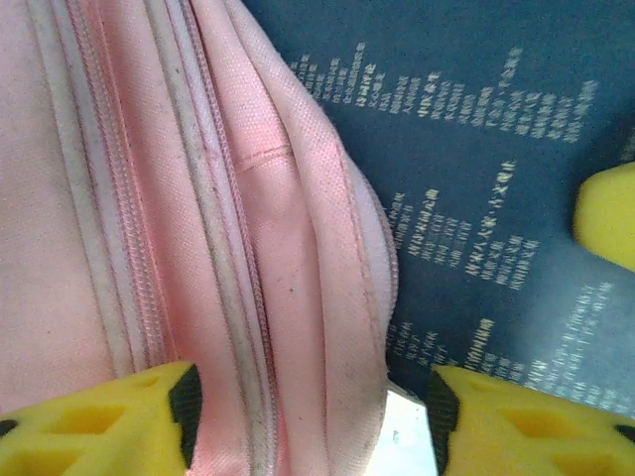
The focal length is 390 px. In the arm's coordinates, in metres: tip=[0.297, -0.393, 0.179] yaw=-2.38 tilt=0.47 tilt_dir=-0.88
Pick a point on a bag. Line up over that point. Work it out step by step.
Bag: at (190, 217)
Going straight down, the gripper lands at: (312, 368)
Error right in the picture ≈ -0.031 m
Error up in the picture ≈ 0.040 m
Picture right, in the arm's axes = (cos(yaw), sin(yaw)) = (cos(-2.38), sin(-2.38)) = (-0.724, -0.690)
Picture up, in the arm's axes = (-sin(yaw), cos(yaw)) = (0.690, -0.724)
Move = error right × picture right + error up × picture up = -0.031 × (-0.724, -0.690) + 0.040 × (0.690, -0.724) = (0.050, -0.008) m
Goal = tip + move = (0.297, -0.393) + (0.050, -0.008) = (0.347, -0.401) m
Distance to move = √(0.050² + (-0.008)²) = 0.051 m
Lined up already (within 0.02 m)? 0.051 ≥ 0.02, so no
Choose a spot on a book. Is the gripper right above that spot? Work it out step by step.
Book: at (477, 111)
Going straight down, the gripper lands at: (312, 368)
Error right in the picture ≈ 0.035 m
Error up in the picture ≈ 0.063 m
Picture right, in the arm's axes = (cos(yaw), sin(yaw)) = (cos(-2.38), sin(-2.38)) = (-0.724, -0.690)
Picture up, in the arm's axes = (-sin(yaw), cos(yaw)) = (0.690, -0.724)
Move = error right × picture right + error up × picture up = 0.035 × (-0.724, -0.690) + 0.063 × (0.690, -0.724) = (0.018, -0.070) m
Goal = tip + move = (0.297, -0.393) + (0.018, -0.070) = (0.315, -0.463) m
Distance to move = √(0.018² + (-0.070)²) = 0.072 m
Lined up (within 0.02 m)? 0.072 ≥ 0.02, so no
